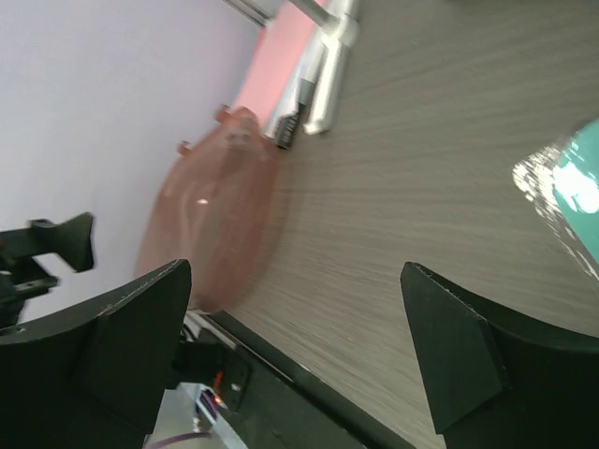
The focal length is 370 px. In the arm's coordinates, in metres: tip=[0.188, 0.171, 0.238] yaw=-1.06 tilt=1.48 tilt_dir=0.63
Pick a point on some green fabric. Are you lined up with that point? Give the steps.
Green fabric: pixel (577, 167)
Where the gripper would land if lowered vertically: (536, 348)
Offset right in the image ≈ 0.072 m
Offset up in the image ≈ 0.122 m
Image right, in the arm's axes = (cos(yaw), sin(yaw)) = (cos(-1.06), sin(-1.06)) = (0.489, -0.872)
Image up, in the arm's axes = (-sin(yaw), cos(yaw)) = (0.872, 0.489)
Move = offset right × image right + offset up × image up = 0.072 × (0.489, -0.872) + 0.122 × (0.872, 0.489) = (0.142, -0.003) m
New position = tip + move = (0.188, 0.171) + (0.142, -0.003) = (0.330, 0.168) m
Distance to move = √(0.142² + (-0.003)²) = 0.142 m
Lined up (within 0.02 m)? 0.142 ≥ 0.02, so no
